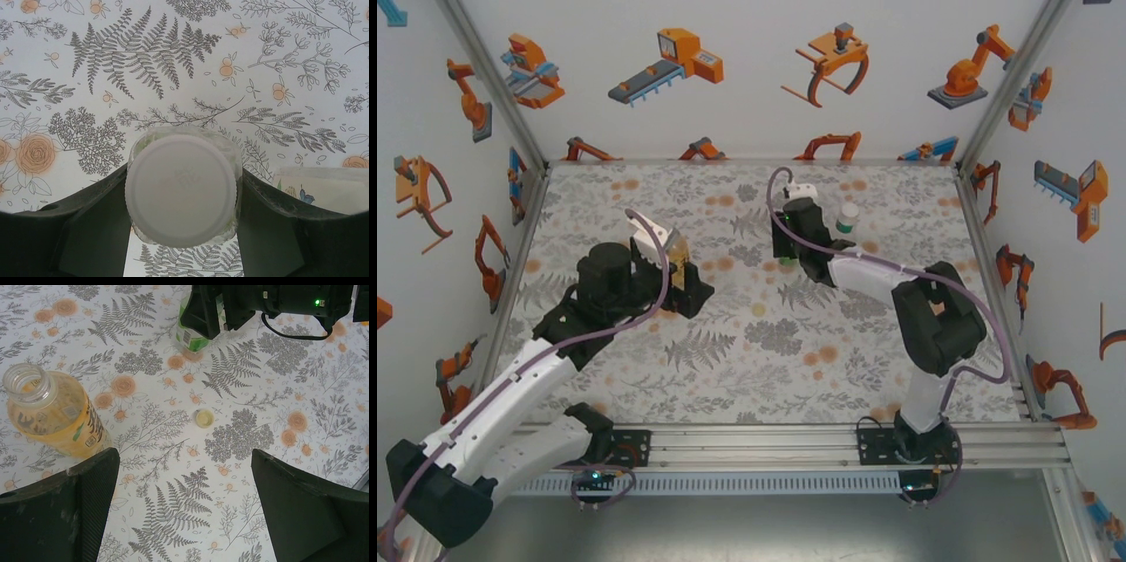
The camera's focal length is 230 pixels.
> Quick one: depth of the squat green-tinted bottle at (193, 334)? A rough figure will do. Tell me briefly.
37 centimeters or so.
> Quick one: depth of the small yellowish bottle cap at (204, 418)? A rough figure will do. Tell me briefly.
39 centimeters or so.
> Quick one: depth of the point at (10, 461)? A rough figure will do. Tell me briefly.
32 centimeters or so.
> Quick one: depth of the point at (218, 421)? A rough figure will do. Tell me briefly.
40 centimeters or so.
> Quick one: depth of the point at (88, 408)? A rough figure will do. Tell me briefly.
20 centimeters or so.
> Quick one: depth of the point at (300, 402)? A rough figure will do. Tell me briefly.
44 centimeters or so.
> For the point at (232, 338) and the point at (57, 370), which is farther from the camera? Answer in a sentence.
It's the point at (232, 338).
> I want to know how far the point at (205, 462) is from the camera. A rough figure will do. Answer in a sentence.
The depth is 37 centimeters.
